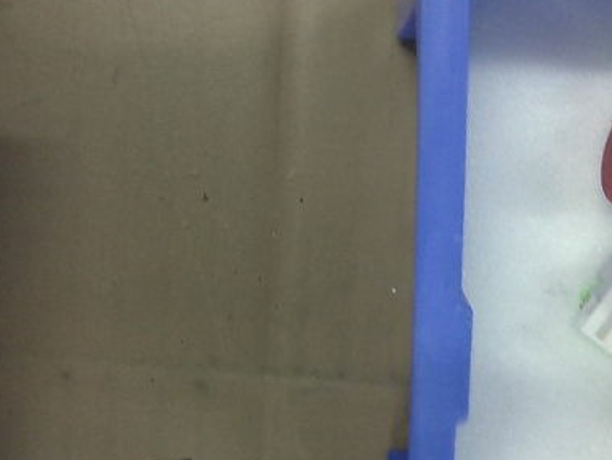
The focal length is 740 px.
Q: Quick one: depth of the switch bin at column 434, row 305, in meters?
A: 0.182 meters
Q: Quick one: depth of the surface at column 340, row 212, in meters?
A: 0.312 meters
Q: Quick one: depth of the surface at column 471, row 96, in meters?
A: 0.291 meters
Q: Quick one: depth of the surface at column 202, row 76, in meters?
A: 0.308 meters
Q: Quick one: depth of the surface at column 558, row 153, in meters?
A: 0.292 meters
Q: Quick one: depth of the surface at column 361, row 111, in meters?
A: 0.304 meters
